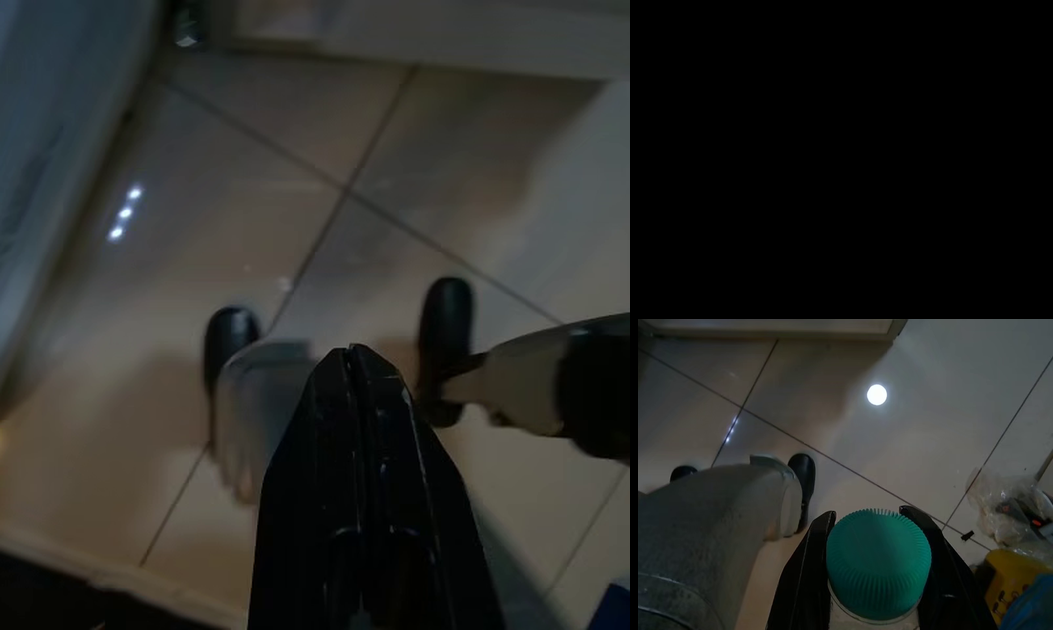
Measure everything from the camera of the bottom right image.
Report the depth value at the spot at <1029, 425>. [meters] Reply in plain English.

The distance from the camera to the spot at <1029, 425> is 0.649 m.

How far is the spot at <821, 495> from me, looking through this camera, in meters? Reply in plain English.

In camera coordinates, the spot at <821, 495> has a depth of 0.648 m.

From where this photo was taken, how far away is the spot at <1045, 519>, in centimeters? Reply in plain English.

From where the picture was taken, the spot at <1045, 519> is about 61.5 cm away.

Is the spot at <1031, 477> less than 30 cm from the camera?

No.

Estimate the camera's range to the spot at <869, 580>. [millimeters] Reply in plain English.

Seen from the camera, the spot at <869, 580> lies at a depth of 62 mm.

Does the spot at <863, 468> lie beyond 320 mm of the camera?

Yes.

